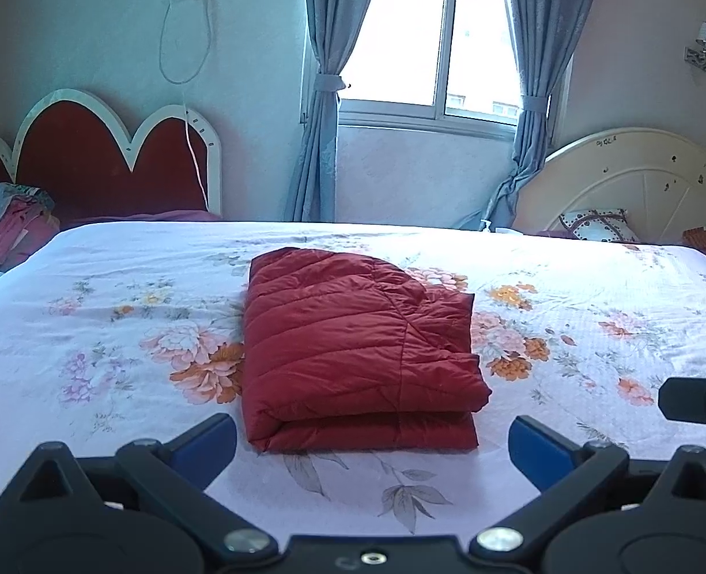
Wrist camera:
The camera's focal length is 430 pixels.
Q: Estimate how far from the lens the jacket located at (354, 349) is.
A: Roughly 14.9 inches.
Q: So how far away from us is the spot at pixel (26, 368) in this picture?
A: Roughly 15.9 inches.
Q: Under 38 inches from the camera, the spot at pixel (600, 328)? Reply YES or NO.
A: YES.
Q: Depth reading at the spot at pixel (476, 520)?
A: Roughly 11.6 inches.
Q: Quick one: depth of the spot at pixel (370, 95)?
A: Roughly 66.1 inches.
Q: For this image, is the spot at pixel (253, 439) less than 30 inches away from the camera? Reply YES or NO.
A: YES.
